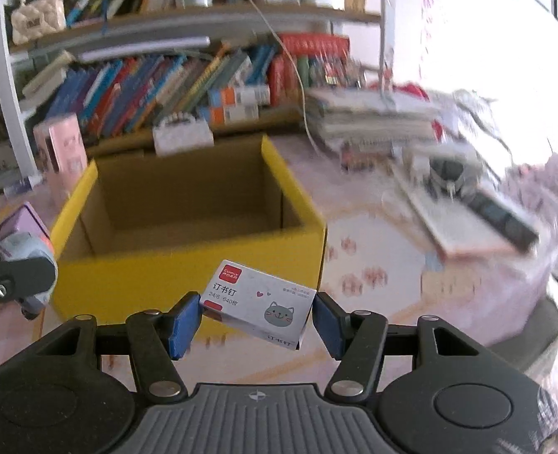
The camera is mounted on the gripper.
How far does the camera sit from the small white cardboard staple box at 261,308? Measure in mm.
132 mm
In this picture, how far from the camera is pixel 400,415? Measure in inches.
1.9 in
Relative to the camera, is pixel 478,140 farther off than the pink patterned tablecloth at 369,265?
yes
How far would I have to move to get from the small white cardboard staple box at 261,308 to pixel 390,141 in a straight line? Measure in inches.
23.1 in
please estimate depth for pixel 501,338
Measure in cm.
28.0 cm
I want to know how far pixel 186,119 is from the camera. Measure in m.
0.678 m
